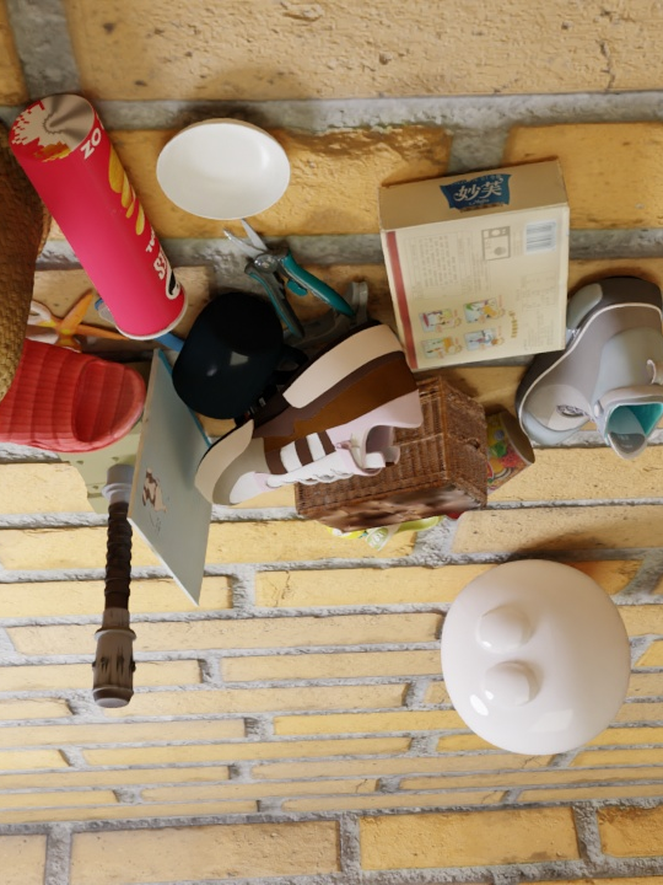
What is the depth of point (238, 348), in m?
1.018
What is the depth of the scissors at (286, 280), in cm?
101.1
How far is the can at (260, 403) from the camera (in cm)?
118.4
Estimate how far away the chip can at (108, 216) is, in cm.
91.0
